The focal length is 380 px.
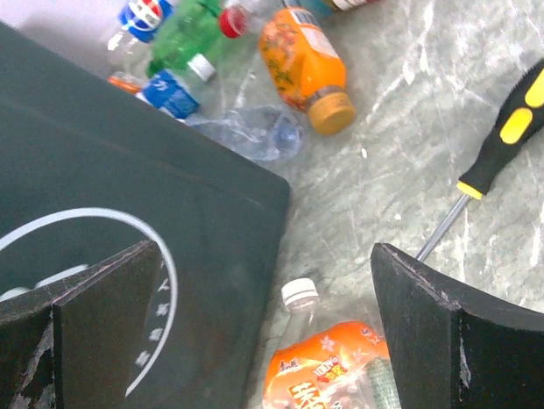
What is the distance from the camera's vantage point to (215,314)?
0.986ft

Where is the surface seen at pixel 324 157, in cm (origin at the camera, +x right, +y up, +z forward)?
(5.1, 4.5, 36.5)

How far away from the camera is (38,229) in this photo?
0.615ft

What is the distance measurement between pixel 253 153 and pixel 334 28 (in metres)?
0.15

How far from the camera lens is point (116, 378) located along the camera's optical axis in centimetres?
11.3

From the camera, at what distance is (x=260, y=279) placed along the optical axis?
1.130 ft

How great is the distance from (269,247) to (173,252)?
0.11 metres

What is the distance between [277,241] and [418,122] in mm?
163

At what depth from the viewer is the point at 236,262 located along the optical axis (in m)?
0.32

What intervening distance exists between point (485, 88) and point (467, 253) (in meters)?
0.13

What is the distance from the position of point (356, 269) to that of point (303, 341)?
7.9 centimetres

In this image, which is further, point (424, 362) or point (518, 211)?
point (518, 211)

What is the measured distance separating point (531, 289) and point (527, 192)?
65 millimetres

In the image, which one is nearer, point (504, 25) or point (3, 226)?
point (3, 226)

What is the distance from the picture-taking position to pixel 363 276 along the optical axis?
12.48 inches

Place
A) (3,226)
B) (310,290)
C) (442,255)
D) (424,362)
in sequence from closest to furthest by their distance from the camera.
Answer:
(424,362), (3,226), (442,255), (310,290)

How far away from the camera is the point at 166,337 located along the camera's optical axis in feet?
0.86

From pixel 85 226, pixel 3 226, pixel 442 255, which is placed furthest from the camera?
pixel 442 255

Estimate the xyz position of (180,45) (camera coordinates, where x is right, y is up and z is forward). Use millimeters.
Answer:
(-115, 201, 482)

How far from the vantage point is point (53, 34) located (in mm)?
612

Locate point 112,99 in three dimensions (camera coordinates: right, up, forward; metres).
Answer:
(-0.089, 0.059, 0.214)

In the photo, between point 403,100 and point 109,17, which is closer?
point 403,100

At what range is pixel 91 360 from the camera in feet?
0.32
